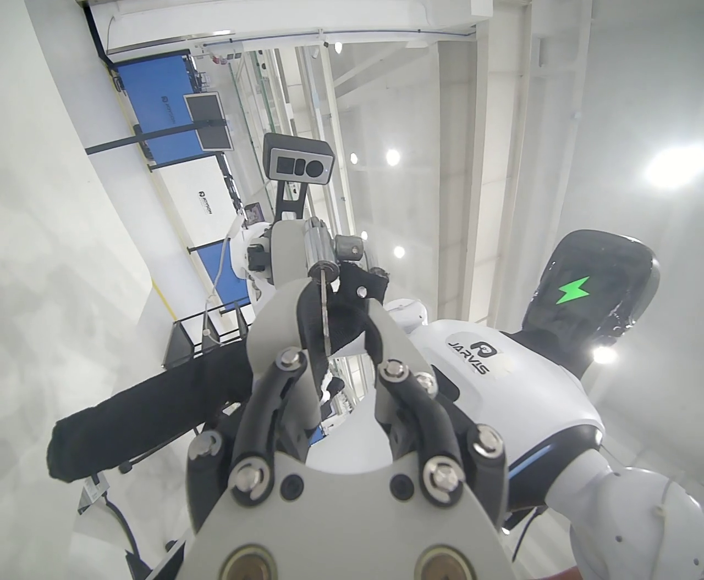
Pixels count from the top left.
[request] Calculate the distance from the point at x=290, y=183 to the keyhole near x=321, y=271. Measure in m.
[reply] ~0.161m
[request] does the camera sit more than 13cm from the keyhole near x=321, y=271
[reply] yes
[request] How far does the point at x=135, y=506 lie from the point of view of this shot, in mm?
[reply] ~1301mm
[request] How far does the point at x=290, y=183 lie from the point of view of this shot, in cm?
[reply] ~27.8cm
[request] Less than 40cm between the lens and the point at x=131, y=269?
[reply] no
